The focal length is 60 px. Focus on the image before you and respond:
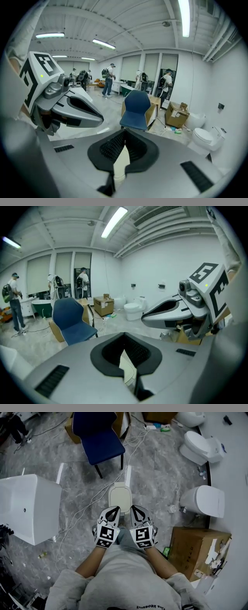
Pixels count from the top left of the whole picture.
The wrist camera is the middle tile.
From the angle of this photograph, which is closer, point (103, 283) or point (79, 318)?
point (79, 318)

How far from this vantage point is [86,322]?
3.148 ft

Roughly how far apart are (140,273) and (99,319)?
2163mm

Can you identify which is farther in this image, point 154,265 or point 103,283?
point 103,283

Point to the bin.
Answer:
(127,368)

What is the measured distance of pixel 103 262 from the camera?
7.928 ft

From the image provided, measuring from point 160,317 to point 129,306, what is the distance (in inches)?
63.84

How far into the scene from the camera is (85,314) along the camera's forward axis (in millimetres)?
923

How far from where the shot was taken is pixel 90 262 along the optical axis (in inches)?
84.73

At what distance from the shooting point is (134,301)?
204.6 centimetres

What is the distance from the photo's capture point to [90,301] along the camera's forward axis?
2.599 meters

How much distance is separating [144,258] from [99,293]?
244.3 cm

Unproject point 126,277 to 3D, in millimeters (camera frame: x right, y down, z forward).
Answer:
(121, -1303, 2713)

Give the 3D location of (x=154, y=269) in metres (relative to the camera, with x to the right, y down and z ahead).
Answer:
(0.952, -1.083, 1.569)

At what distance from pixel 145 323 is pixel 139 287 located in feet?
7.300

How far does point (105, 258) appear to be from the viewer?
242.6 cm

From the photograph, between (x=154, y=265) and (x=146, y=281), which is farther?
(x=146, y=281)

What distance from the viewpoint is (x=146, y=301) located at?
1986 mm
